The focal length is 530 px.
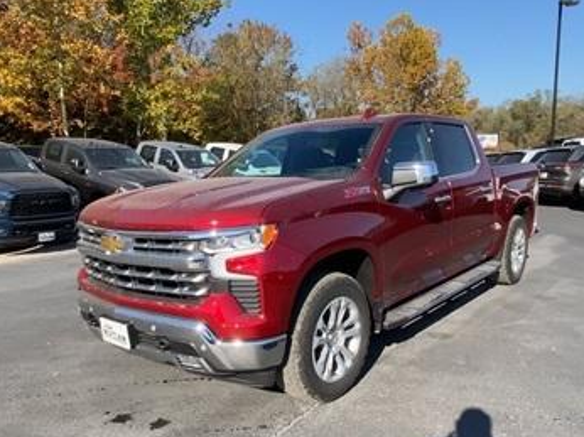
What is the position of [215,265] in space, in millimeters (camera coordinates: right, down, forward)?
(-441, 276, 3047)

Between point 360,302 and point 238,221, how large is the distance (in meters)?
1.16

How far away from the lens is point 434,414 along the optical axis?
3.37 m

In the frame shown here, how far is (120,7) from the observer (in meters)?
22.7

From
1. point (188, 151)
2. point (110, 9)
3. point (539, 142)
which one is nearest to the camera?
point (188, 151)

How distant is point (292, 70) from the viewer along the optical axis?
119 ft

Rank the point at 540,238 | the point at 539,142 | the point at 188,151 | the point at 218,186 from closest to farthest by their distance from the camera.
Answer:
the point at 218,186
the point at 540,238
the point at 188,151
the point at 539,142

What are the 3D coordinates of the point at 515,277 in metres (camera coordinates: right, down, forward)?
(2.78, 0.75, 6.62)

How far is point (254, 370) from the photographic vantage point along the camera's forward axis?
3.04 meters

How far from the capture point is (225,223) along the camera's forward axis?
3.04 metres

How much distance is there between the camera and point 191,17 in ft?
80.0

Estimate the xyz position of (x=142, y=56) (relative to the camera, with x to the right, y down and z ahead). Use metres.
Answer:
(-6.52, -7.00, 23.94)

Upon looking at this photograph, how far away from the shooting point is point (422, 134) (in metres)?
4.81

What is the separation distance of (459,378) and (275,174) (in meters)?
2.11

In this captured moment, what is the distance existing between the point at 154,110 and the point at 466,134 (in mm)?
20047

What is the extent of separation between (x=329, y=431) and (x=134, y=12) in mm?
22896

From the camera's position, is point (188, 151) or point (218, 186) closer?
point (218, 186)

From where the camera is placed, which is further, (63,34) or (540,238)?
(63,34)

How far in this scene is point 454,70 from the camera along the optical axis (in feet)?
126

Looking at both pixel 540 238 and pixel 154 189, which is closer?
pixel 154 189

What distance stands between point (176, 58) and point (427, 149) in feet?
75.0

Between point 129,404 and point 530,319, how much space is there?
3955mm

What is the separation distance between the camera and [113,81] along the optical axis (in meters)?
22.1
